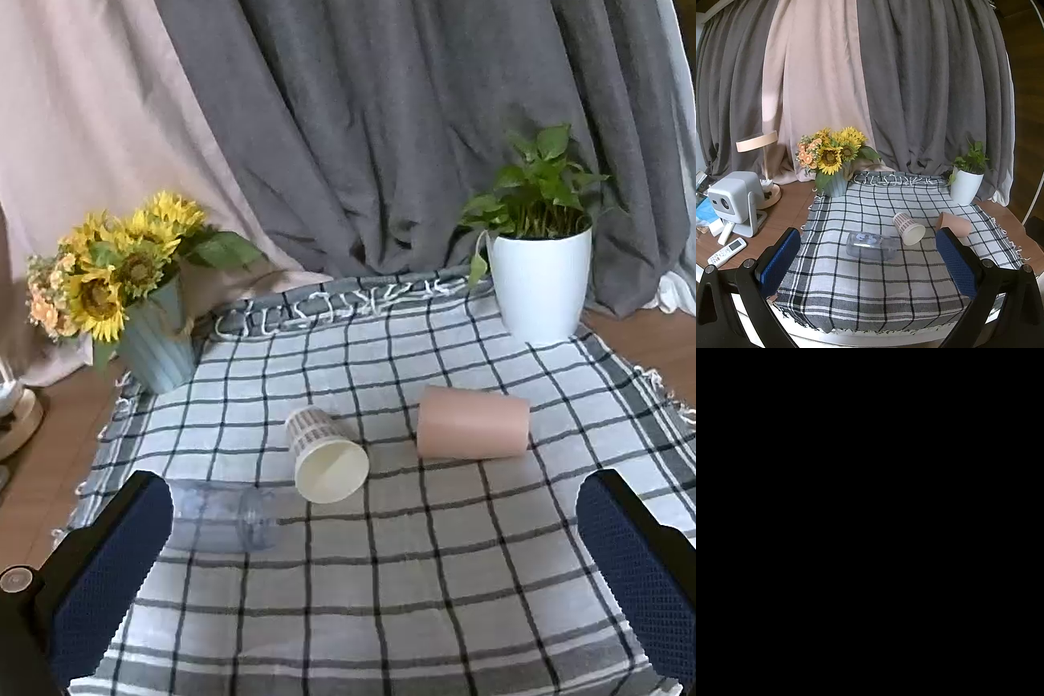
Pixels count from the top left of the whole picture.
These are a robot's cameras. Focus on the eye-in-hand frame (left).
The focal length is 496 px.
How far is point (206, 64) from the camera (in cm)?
60.5
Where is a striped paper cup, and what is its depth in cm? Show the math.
Position in the image: (327, 454)
Edge pixels: (294, 460), (362, 447)
Apparent size = sqrt((362 - 294)**2 + (460 - 447)**2) = 69 px
Real size ~ 6.5 cm
Depth = focal length * real size / apparent size = 496 * 6.5 / 69 = 46.7 cm
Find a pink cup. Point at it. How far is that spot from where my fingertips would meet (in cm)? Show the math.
Where the fingertips would meet: at (374, 468), depth ~ 12.9 cm
Pink cup: at (473, 423), depth ~ 45.6 cm
Ahead = object depth - fingertip depth = 45.6 - 12.9 = 32.7 cm
Right of the fingertips ~ 9.6 cm
Down from the fingertips ~ 5.1 cm
Straight-line distance = sqrt(ahead**2 + right**2 + down**2) = sqrt(32.7**2 + 9.6**2 + 5.1**2) = 34.5 cm
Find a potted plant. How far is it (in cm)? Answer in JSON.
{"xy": [539, 279], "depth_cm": 57.9}
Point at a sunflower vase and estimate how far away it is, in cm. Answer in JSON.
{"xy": [154, 343], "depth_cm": 65.3}
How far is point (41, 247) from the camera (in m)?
0.68
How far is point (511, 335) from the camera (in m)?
0.67
